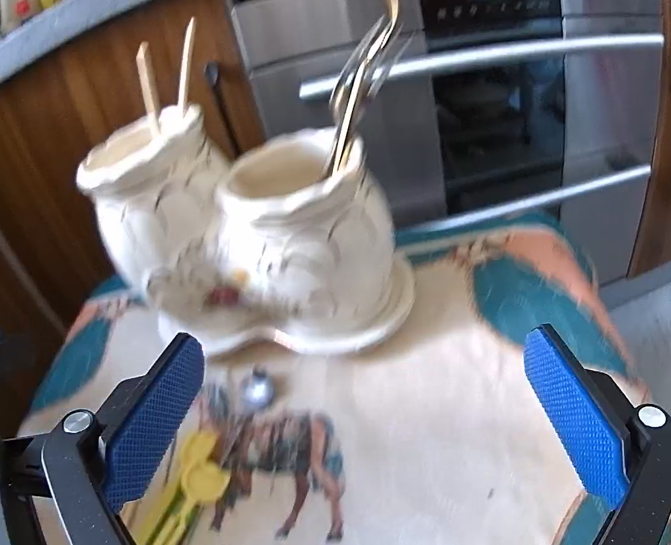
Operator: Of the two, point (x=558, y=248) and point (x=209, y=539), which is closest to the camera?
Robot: point (x=209, y=539)
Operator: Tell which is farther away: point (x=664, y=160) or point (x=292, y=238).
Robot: point (x=664, y=160)
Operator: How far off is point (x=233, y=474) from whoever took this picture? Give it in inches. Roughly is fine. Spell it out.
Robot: eight inches
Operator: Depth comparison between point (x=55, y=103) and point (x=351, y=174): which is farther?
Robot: point (x=55, y=103)
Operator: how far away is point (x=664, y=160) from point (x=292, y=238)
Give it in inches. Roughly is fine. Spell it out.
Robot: twenty-seven inches
